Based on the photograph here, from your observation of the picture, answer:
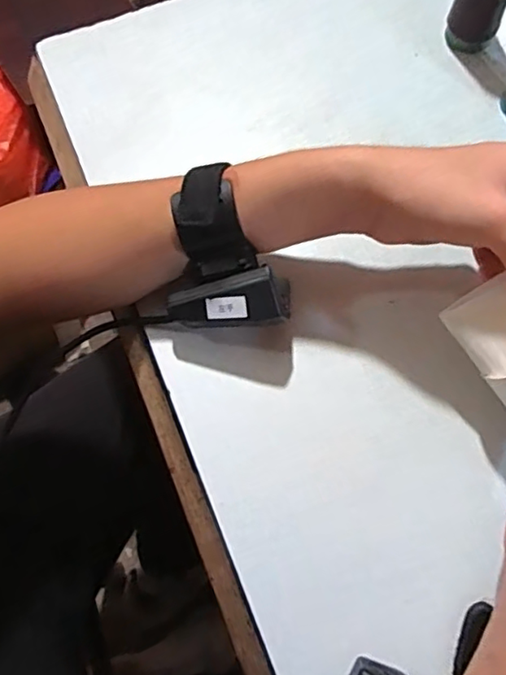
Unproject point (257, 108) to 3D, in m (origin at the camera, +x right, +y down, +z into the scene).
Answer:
(0.003, -0.174, 0.440)

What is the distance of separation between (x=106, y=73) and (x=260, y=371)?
269mm

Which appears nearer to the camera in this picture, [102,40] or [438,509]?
[438,509]

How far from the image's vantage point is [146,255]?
0.335m

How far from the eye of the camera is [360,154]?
0.300m

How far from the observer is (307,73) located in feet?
1.471

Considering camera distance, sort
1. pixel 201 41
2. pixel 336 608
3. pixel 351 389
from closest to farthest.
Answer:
pixel 336 608
pixel 351 389
pixel 201 41

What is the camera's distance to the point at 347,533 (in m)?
0.334

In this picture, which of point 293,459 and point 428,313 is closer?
point 293,459

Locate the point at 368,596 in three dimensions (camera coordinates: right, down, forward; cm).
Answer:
(6.0, 13.4, 32.5)

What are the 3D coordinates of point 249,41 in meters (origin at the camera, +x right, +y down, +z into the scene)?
(-0.004, -0.235, 0.456)

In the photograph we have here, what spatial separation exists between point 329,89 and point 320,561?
13.00 inches

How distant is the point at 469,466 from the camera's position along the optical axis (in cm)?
34.7

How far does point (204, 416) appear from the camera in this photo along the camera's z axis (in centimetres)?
36.0

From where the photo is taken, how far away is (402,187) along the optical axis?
0.956ft

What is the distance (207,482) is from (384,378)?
121 millimetres

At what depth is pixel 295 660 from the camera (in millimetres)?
319

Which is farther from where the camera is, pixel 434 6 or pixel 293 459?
pixel 434 6

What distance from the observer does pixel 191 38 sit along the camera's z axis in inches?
18.06

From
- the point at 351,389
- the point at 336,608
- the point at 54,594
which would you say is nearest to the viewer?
the point at 336,608

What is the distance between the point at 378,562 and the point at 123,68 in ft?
1.278

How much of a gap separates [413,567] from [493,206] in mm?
191

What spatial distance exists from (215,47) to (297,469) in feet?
1.069
